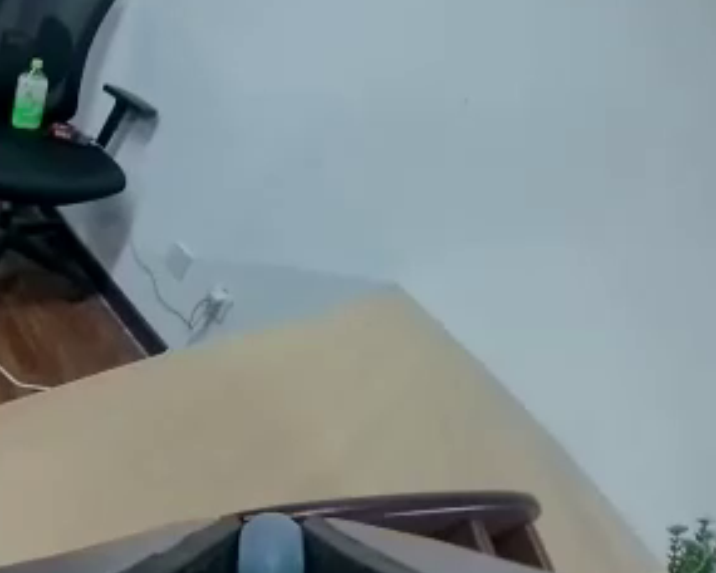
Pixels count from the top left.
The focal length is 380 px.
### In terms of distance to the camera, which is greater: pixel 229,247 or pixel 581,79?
Pixel 229,247.

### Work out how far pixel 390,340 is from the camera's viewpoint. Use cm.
About 56.2 cm.

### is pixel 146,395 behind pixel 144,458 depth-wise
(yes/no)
Yes.

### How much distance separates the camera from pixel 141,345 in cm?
About 115.2 cm.

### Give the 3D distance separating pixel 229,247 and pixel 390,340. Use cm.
About 60.9 cm.

